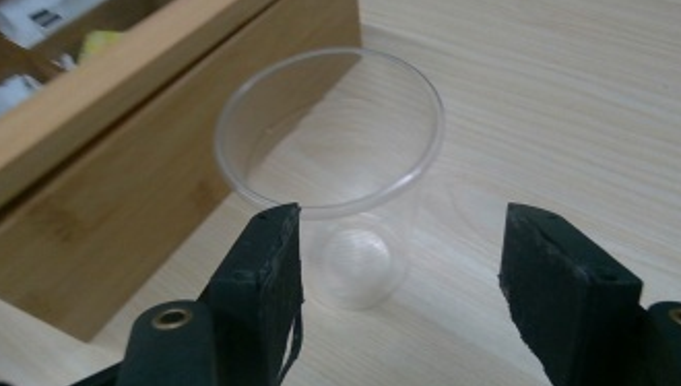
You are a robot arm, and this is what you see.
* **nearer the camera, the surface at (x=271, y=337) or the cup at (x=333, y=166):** surface at (x=271, y=337)
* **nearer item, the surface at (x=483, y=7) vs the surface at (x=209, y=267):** surface at (x=209, y=267)
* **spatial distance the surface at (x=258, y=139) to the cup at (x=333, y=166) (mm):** 98
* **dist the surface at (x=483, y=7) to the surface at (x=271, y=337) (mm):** 320
